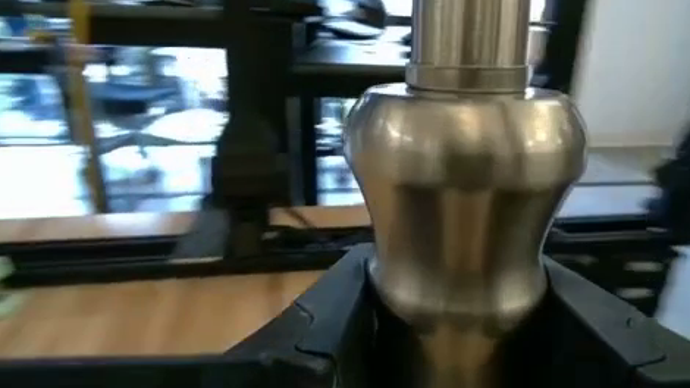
<question>Of the two, pixel (x=621, y=316) and pixel (x=652, y=134), which one is farther back?</question>
<answer>Pixel (x=652, y=134)</answer>
<question>Pixel (x=118, y=234) vs pixel (x=435, y=246): how much deeper into the scene is the first (mm)?</question>
<answer>596 mm</answer>
<question>Between pixel (x=328, y=374) and pixel (x=629, y=243), which is further from where the shot was taken?</question>
<answer>Pixel (x=629, y=243)</answer>
<question>At what distance from the camera does pixel (x=608, y=375) appear (mm)?</question>
<answer>60 mm</answer>
<question>Pixel (x=608, y=375) and pixel (x=652, y=134): distance (mm)?</question>
<answer>3648 mm</answer>
